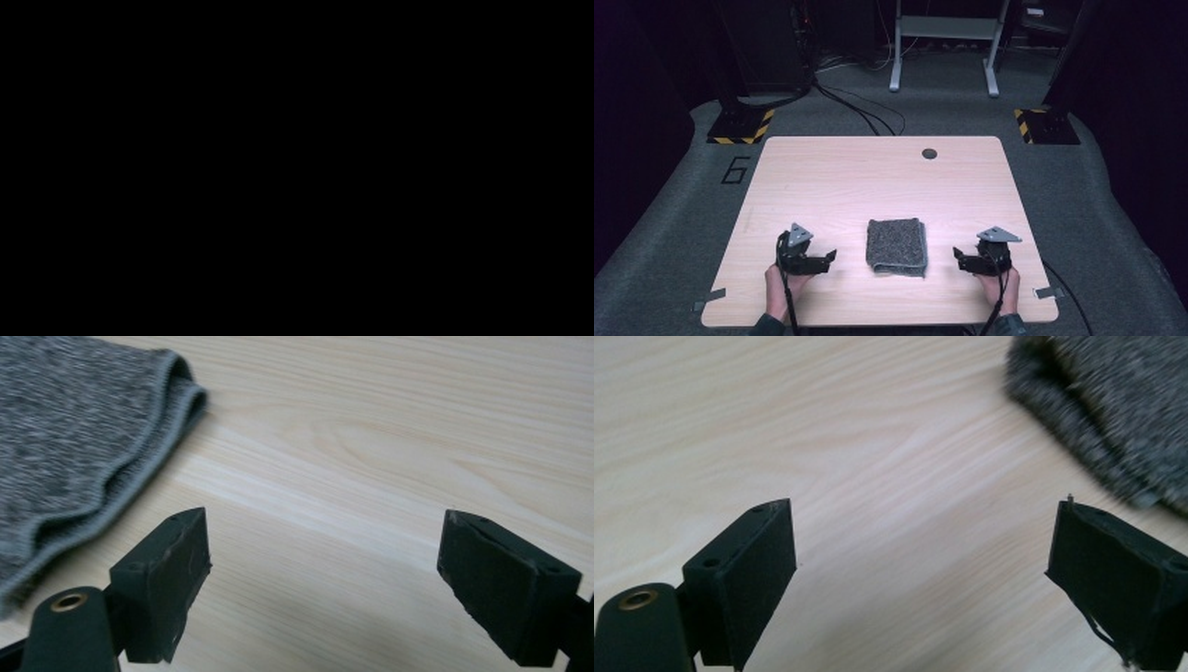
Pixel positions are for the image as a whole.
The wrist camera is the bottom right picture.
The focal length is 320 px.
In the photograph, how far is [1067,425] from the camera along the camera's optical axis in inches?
6.81

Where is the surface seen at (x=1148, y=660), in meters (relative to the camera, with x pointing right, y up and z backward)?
(0.051, -0.031, -0.063)

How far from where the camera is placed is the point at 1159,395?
0.17 meters

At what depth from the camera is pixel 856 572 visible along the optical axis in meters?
0.14

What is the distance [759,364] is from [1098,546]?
0.20m

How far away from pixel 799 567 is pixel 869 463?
0.201ft

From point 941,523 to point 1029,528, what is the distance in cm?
4.1

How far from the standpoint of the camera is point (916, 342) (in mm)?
215

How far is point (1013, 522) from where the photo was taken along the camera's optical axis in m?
0.15

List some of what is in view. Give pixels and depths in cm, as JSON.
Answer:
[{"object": "cloth", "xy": [1116, 404], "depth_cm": 16.2}]

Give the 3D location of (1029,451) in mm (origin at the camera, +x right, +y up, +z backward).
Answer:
(74, 28, -170)

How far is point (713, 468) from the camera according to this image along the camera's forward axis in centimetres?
15.9

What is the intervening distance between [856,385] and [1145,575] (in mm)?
170

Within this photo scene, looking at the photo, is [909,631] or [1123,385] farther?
[1123,385]

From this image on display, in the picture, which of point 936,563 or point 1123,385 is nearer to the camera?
point 936,563

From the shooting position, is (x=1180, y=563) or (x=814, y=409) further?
(x=814, y=409)

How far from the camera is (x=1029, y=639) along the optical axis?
123 mm

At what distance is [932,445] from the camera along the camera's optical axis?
0.17 m
